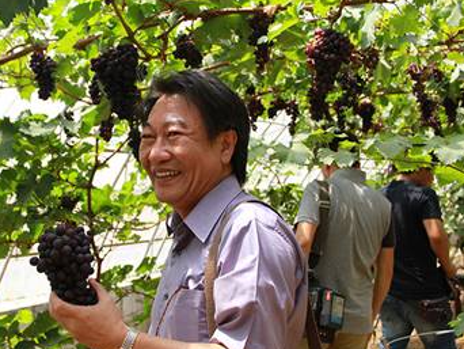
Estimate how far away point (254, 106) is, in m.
3.54
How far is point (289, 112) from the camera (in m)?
3.75
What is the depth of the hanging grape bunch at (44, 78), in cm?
250.2
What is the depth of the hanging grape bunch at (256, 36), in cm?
233.8
